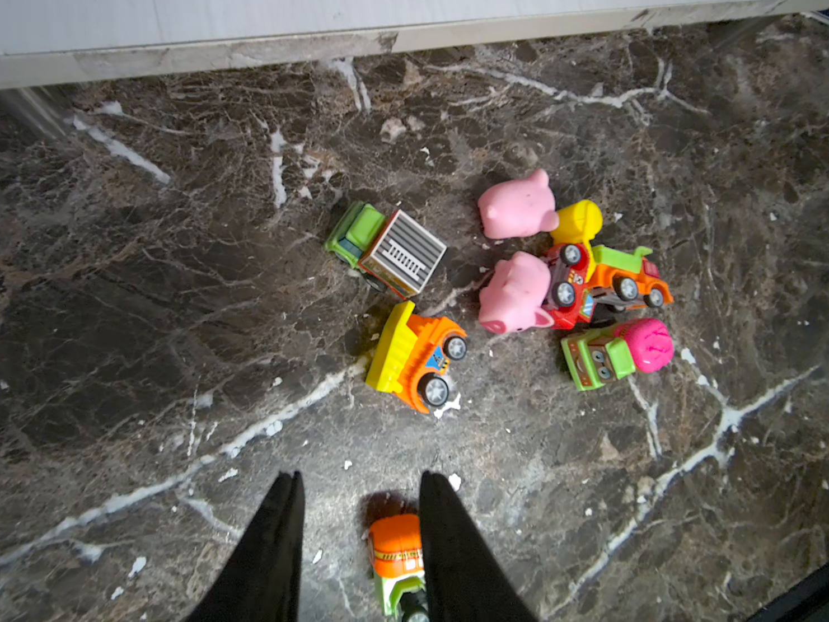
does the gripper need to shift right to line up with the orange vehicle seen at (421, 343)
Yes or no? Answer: Yes.
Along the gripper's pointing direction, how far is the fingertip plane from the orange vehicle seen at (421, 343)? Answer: 0.087 meters.
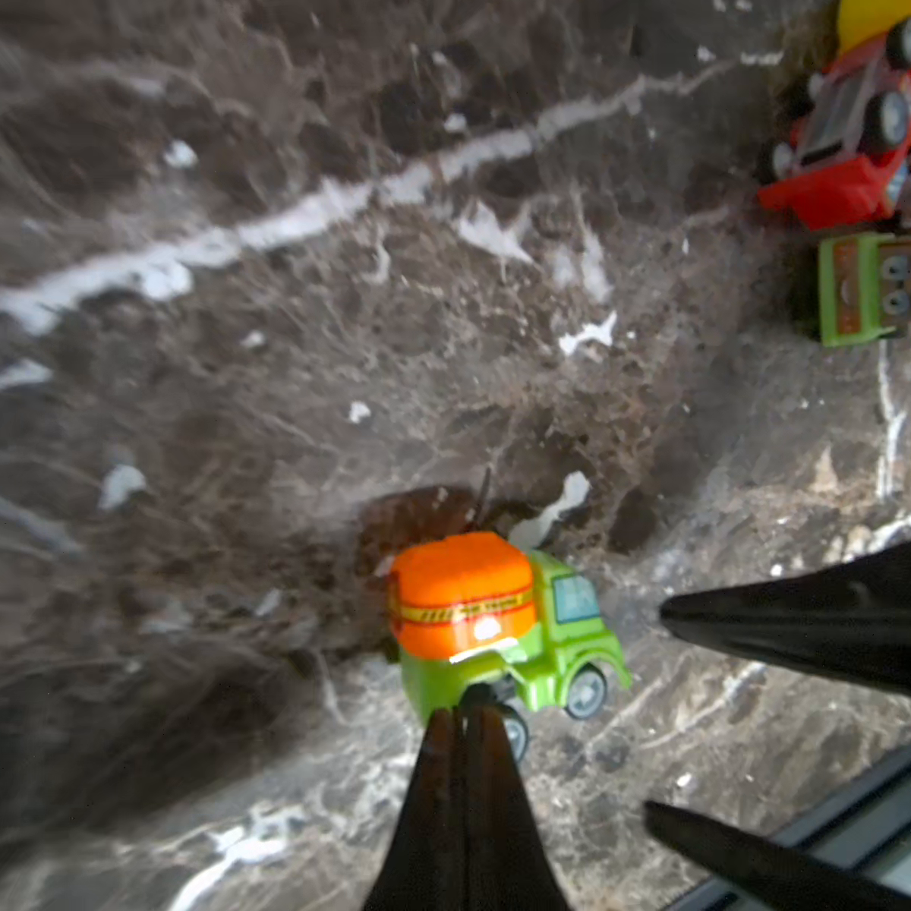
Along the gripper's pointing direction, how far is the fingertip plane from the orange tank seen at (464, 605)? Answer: 0.013 meters.
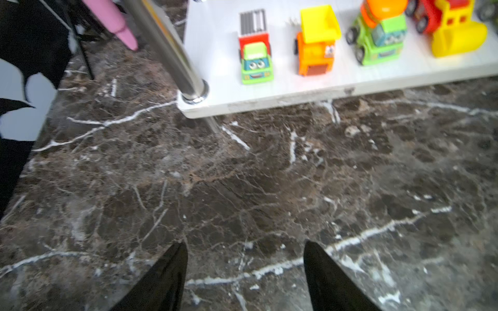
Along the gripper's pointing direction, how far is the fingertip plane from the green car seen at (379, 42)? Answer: 0.100 meters.
